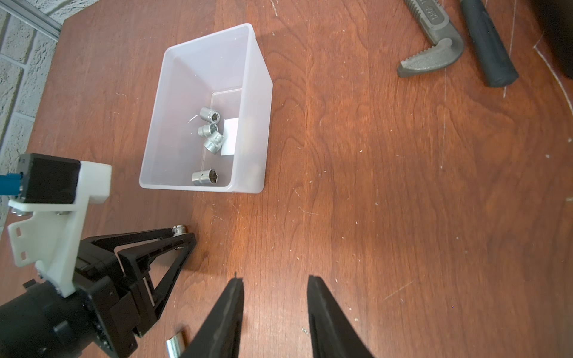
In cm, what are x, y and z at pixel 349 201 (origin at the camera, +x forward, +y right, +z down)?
(18.9, 6.8, 2.3)

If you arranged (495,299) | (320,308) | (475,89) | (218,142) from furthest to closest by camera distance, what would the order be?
1. (218,142)
2. (475,89)
3. (495,299)
4. (320,308)

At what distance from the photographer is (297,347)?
181mm

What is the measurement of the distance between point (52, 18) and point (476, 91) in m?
0.984

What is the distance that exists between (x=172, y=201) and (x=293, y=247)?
0.178m

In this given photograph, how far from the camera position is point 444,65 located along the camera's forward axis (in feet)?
0.568

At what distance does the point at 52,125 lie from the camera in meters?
0.465

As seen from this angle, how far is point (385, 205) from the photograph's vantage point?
0.585 ft

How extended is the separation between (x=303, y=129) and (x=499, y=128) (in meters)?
0.161

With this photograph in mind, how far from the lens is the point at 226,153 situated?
0.250 m

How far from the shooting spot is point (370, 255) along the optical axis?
175 millimetres

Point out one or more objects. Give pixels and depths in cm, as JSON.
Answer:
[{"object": "white bracket", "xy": [59, 222], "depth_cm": 13.6}]

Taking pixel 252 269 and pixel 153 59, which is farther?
pixel 153 59

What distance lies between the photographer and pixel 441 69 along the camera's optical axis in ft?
0.595

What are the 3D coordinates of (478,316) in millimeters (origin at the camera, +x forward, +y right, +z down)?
(144, 145, 94)

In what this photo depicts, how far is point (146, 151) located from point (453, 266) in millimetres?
284

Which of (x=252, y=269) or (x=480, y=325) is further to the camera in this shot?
(x=252, y=269)

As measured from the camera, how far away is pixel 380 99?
0.197 metres
